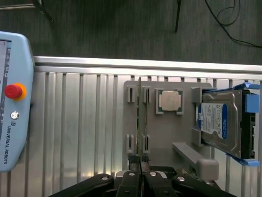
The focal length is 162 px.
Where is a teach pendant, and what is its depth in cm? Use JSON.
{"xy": [14, 103], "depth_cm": 33.6}
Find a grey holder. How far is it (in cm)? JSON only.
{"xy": [164, 131], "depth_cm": 37.3}
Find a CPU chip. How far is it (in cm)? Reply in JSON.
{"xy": [170, 100], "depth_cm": 36.1}
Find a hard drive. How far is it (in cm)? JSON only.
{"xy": [220, 123], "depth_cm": 27.5}
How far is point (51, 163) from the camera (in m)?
0.371
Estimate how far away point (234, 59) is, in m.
1.265
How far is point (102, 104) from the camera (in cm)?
37.8
